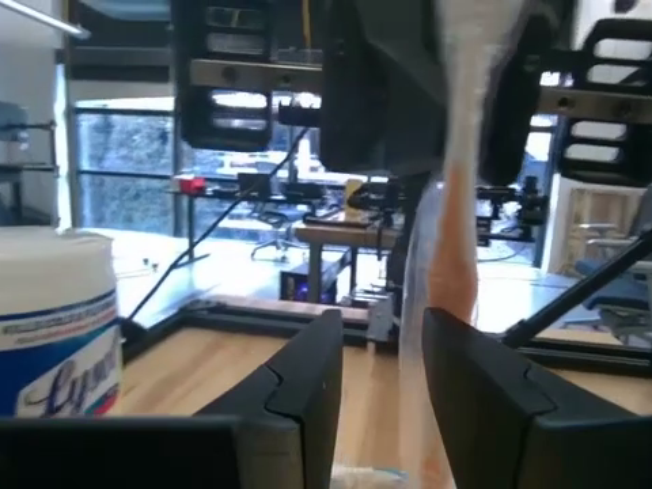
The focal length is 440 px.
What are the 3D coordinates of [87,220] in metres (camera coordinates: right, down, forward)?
(-2.709, -0.269, 5.113)

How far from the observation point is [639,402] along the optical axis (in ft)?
1.71

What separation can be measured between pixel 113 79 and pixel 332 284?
397.9cm

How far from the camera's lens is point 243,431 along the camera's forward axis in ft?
0.11

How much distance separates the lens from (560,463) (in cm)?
5.0

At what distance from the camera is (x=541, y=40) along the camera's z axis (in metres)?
0.13

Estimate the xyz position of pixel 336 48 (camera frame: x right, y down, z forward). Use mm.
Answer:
(3, -62, 140)

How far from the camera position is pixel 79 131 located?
197.04 inches

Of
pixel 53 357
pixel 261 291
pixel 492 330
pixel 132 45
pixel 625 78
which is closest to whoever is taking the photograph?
pixel 625 78

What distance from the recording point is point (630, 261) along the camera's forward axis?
22.23 inches

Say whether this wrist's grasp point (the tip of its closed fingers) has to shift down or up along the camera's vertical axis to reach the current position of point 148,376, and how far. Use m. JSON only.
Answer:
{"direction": "down", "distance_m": 0.145}

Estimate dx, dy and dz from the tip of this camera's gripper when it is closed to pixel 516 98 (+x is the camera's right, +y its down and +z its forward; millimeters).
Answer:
(46, -67, 30)

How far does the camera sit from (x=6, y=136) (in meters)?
3.87

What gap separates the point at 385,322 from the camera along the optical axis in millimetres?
683

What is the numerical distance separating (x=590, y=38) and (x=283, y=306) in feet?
2.34

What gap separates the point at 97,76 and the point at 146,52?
619 millimetres

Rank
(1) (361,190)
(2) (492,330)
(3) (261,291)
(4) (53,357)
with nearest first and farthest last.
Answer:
(4) (53,357) → (2) (492,330) → (1) (361,190) → (3) (261,291)

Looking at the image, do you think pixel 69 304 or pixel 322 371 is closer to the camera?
pixel 322 371

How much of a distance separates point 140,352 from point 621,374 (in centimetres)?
67.5

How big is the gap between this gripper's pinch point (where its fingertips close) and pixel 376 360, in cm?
53.9

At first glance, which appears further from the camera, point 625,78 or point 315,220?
point 315,220

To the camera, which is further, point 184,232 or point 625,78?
point 184,232

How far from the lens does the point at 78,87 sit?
16.237 feet

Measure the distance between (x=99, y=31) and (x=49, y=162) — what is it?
163.9 centimetres

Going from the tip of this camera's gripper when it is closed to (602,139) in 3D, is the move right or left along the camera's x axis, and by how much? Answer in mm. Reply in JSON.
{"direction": "right", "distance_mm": 90}

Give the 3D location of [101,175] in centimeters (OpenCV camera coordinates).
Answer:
(-251.5, -76.8, 503.4)

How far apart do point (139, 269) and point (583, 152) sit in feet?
14.50
